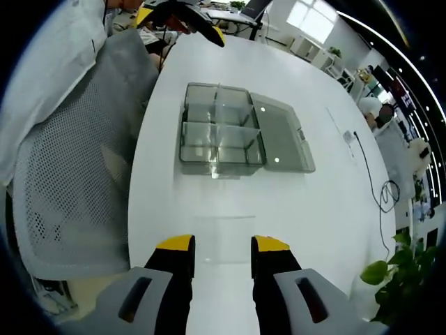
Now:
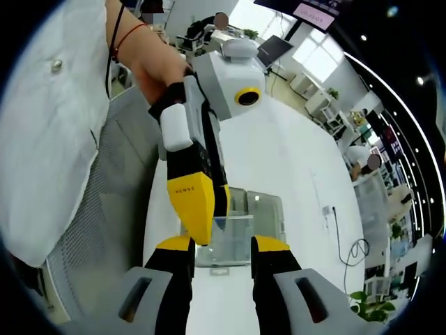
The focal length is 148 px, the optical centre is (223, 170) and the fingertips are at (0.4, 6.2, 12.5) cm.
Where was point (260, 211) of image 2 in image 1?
[270, 116]
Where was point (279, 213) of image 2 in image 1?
[294, 120]
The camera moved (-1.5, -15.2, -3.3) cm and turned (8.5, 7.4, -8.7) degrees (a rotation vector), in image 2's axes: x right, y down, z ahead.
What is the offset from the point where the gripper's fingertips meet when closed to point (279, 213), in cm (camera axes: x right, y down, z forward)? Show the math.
In image 1: (294, 120)
Lens distortion: too large to triangulate
Depth by eye ≈ 35.1 cm
Right of the camera ≈ 14.3 cm
Down from the camera ≈ 11.0 cm
From the fingertips = (right, down, depth) − fingertips = (14.3, 11.0, 35.1) − (0.4, 6.2, 12.5) = (13.9, 4.8, 22.6) cm
Would the fingertips close on that exact spot? no
